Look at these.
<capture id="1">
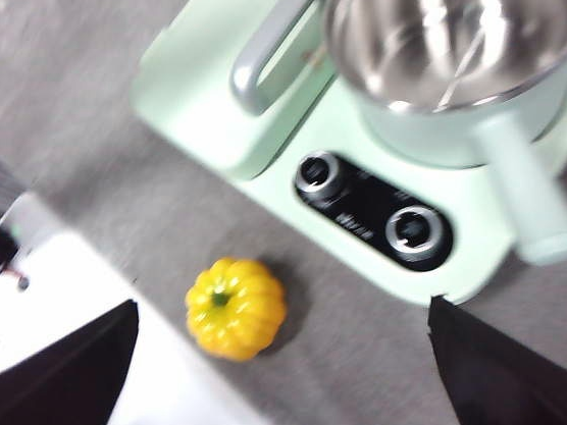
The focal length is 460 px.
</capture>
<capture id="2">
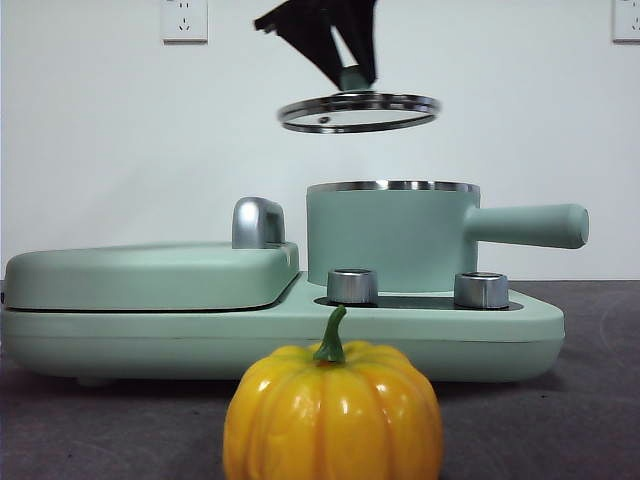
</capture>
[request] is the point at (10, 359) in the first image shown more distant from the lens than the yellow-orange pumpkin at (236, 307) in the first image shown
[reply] yes
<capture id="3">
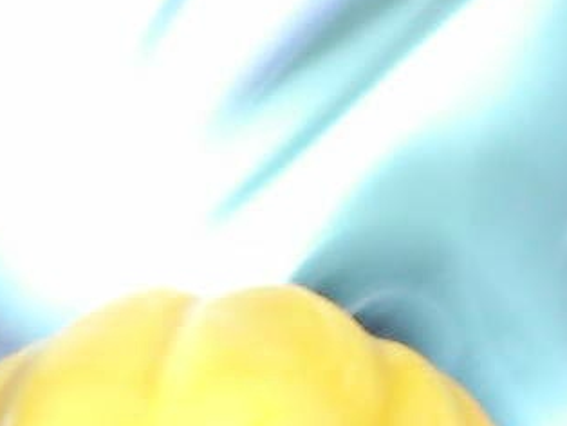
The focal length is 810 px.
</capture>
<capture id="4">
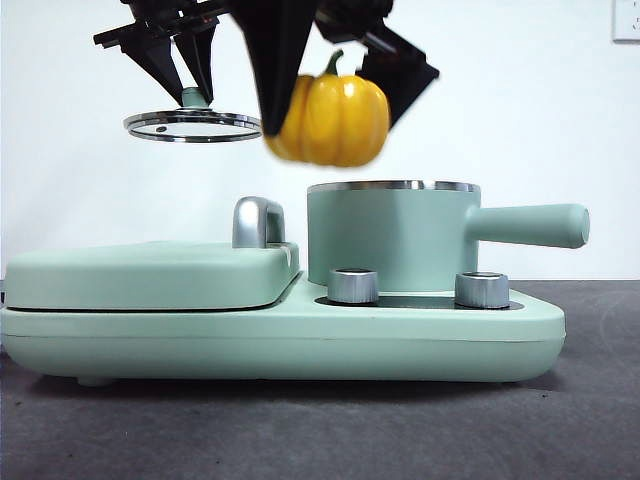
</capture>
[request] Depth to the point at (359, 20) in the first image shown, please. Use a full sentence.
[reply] The camera is separated from the point at (359, 20) in the first image shown by 12.4 inches.
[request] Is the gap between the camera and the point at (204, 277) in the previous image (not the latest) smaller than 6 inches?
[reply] no
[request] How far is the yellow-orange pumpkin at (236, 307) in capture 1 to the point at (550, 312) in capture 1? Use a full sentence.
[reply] Measured point to point, the yellow-orange pumpkin at (236, 307) in capture 1 and the point at (550, 312) in capture 1 are 8.9 inches apart.
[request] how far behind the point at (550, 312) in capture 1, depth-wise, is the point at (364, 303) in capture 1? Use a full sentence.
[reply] The distance from the camera to the point at (364, 303) in capture 1 minus the distance to the point at (550, 312) in capture 1 comes out to 2.0 inches.
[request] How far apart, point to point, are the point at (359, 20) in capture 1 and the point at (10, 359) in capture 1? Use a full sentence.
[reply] The point at (359, 20) in capture 1 and the point at (10, 359) in capture 1 sit about 19.1 inches from each other.
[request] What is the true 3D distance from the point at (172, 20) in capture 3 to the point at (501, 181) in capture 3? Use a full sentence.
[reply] The straight-line distance between the point at (172, 20) in capture 3 and the point at (501, 181) in capture 3 is 3.5 inches.
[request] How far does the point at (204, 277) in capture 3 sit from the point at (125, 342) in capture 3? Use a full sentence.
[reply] The straight-line distance between the point at (125, 342) in capture 3 and the point at (204, 277) in capture 3 is 4.6 inches.
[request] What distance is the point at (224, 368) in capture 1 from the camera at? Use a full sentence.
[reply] The camera sees the point at (224, 368) in capture 1 at a depth of 15.9 inches.
